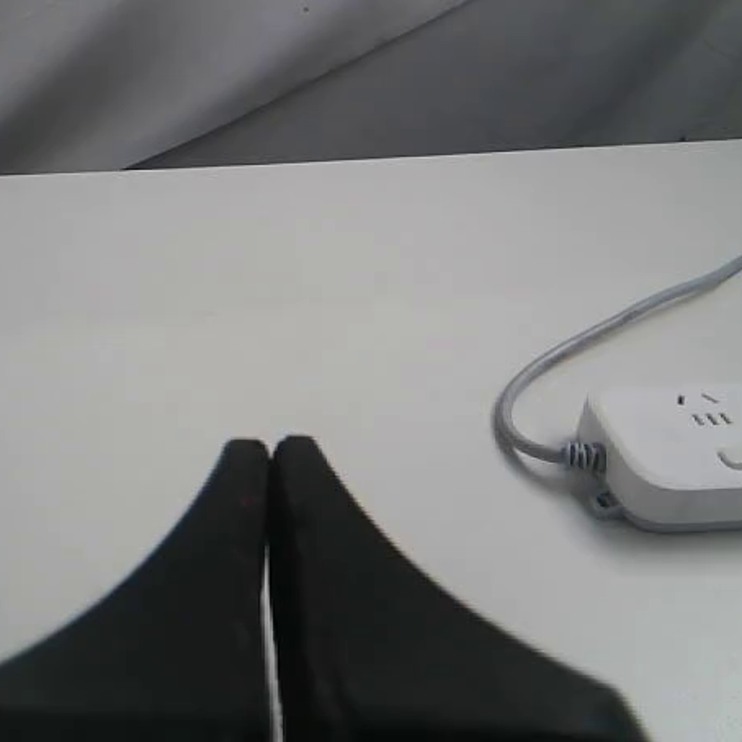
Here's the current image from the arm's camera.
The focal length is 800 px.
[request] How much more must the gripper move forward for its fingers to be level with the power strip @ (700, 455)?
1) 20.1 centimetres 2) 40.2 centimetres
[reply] 1)
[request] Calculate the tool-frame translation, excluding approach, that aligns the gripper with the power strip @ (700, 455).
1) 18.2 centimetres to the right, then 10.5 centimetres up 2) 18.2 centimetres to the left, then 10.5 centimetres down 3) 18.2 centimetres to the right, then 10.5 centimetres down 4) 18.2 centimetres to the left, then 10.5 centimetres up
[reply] 3)
